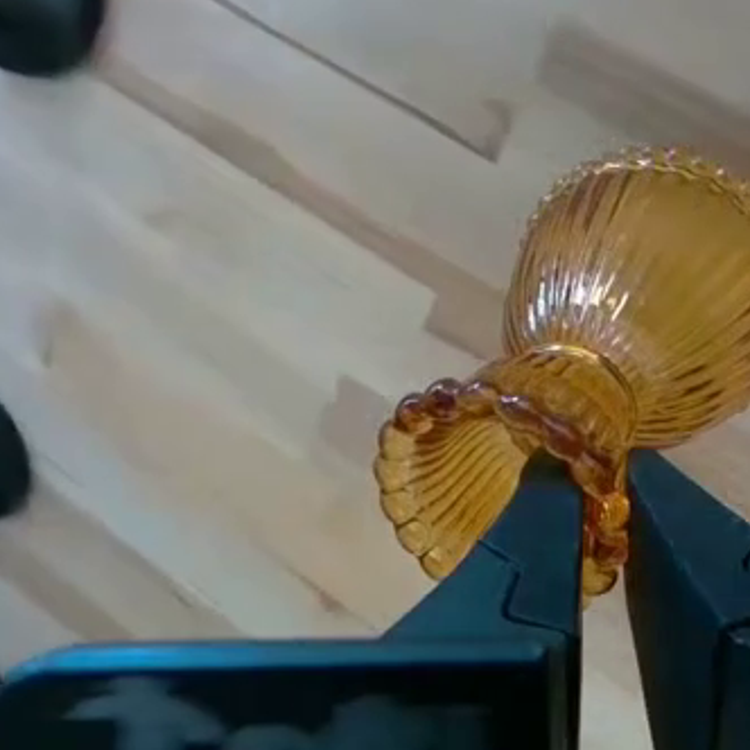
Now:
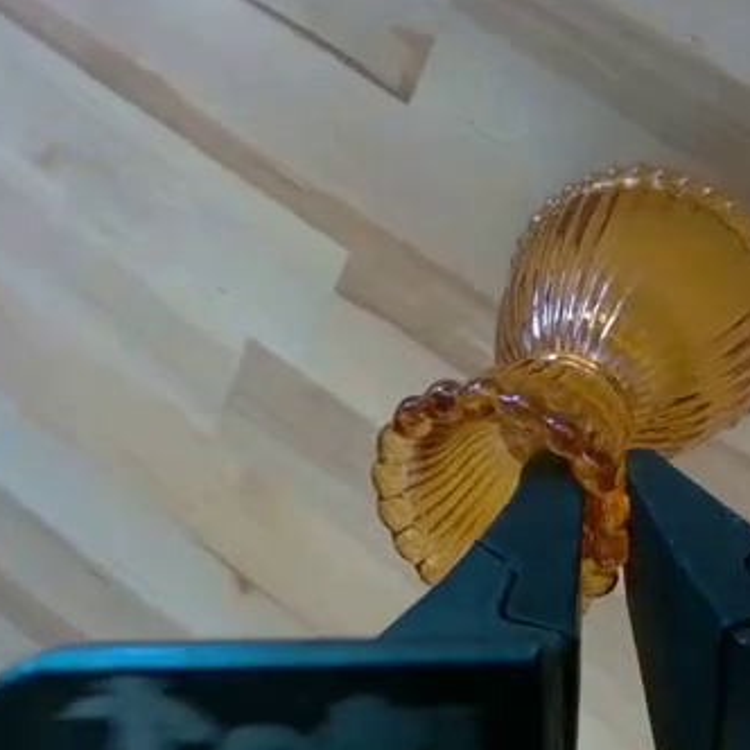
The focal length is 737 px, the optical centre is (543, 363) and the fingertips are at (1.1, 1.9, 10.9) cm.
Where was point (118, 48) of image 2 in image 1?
[234, 123]
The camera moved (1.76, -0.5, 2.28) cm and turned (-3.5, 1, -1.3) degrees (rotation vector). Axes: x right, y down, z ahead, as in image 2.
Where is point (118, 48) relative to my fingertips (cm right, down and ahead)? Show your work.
In image 1: (234, 123)
Lens distortion: small
Without the rotation = (234, 123) rotated by (3.5, -1, 1.3) degrees = (218, 63)
Parallax in x = 218 - 118 = 100 px
Pixels from centre = 218 - 543 = -325 px
Depth = (focal length * move right - pixels from centre * move ahead) / parallax = (737 * 1.76 - (-325) * 2.28) / 100 = (1297.12 - (-741)) / 100 = 2038.12 / 100 = 20.4 cm
Right of the camera ~ -11.9 cm
Down from the camera ~ -8.8 cm
Offset = (right, down, depth) - fingertips = (-11.9, -8.8, 20.4) - (1.1, 1.9, 10.9) = (-13.0, -10.7, 9.5) cm
Would the fingertips close on that exact spot? no
